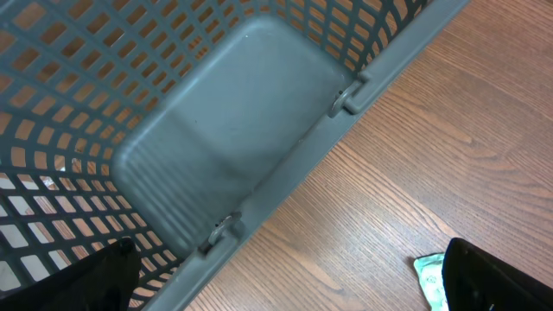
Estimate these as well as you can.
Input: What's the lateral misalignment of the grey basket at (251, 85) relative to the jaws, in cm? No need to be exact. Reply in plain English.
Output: 4 cm to the left to line up with the grey basket.
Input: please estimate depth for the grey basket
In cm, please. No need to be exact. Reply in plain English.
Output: Maybe 44 cm.
